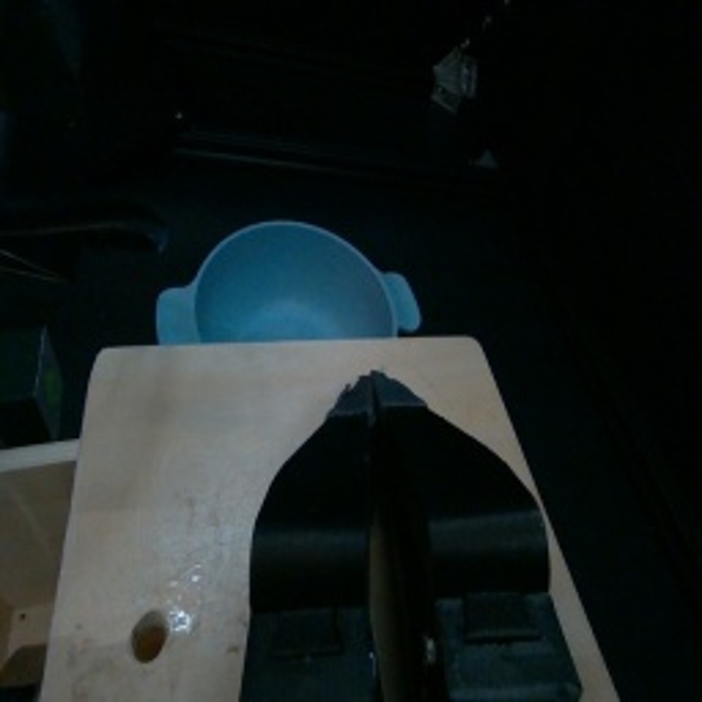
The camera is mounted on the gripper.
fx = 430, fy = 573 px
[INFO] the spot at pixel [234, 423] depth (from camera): 12.4 cm
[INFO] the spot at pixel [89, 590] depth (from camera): 9.8 cm
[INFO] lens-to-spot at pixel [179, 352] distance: 13.4 cm
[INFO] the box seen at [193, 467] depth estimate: 11.6 cm
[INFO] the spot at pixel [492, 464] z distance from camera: 8.7 cm
